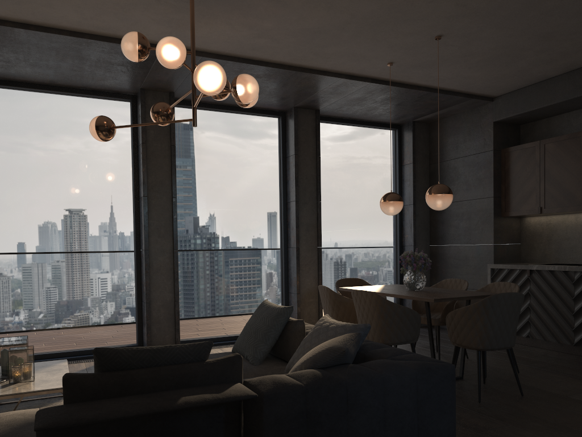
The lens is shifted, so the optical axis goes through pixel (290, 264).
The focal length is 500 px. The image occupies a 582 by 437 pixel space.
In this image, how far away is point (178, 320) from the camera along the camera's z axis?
19.2ft

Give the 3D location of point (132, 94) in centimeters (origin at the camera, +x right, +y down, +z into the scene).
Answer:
(-185, -197, 583)

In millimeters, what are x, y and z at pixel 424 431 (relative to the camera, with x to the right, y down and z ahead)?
(670, 836, 2524)

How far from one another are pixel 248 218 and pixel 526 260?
12.0ft

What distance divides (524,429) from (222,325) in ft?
13.0

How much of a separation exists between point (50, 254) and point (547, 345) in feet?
18.5

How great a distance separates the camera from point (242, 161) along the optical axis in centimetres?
647

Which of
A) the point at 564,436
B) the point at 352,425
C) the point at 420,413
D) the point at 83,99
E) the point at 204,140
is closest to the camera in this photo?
the point at 352,425

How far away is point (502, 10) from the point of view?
3997 mm

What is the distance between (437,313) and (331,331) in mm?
2566

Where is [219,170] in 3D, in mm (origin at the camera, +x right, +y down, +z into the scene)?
(-900, -1179, 6333)

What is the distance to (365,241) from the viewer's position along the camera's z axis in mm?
7314

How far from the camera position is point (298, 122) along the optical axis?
21.3ft

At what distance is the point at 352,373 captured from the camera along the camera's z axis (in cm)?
241

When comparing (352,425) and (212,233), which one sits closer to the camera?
(352,425)

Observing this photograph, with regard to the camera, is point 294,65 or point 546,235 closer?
point 294,65

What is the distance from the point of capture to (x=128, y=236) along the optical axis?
5.87m

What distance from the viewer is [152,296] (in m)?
5.74

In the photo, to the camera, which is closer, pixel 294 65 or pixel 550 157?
pixel 294 65

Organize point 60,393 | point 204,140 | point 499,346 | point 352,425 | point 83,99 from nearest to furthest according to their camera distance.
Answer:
point 352,425 < point 499,346 < point 60,393 < point 83,99 < point 204,140

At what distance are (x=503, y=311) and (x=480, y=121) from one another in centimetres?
365

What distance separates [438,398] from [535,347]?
3.87 meters

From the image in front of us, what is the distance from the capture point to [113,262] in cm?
581
